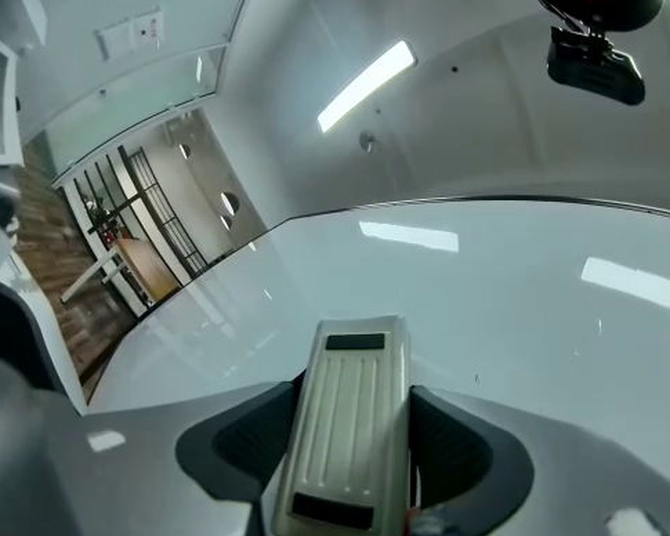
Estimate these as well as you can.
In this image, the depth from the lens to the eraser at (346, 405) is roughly 7.7 centimeters.
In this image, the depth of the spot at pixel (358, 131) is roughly 172.1 centimeters.
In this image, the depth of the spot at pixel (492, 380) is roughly 9.2 centimeters.
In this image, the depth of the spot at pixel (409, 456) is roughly 6.1 centimeters.
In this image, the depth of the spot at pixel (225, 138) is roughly 243.5 centimeters.
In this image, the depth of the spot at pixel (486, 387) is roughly 9.1 centimeters.
